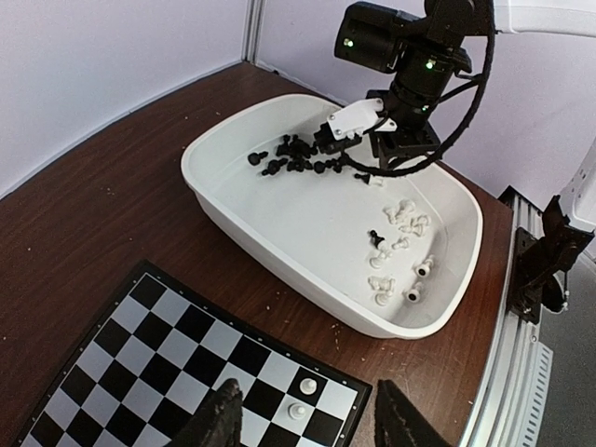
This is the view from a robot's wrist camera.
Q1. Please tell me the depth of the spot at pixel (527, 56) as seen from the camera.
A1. That's 401mm.

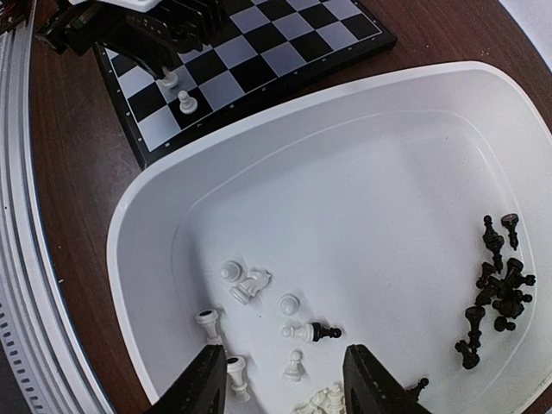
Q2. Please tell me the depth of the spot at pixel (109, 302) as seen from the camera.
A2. That's 220mm.

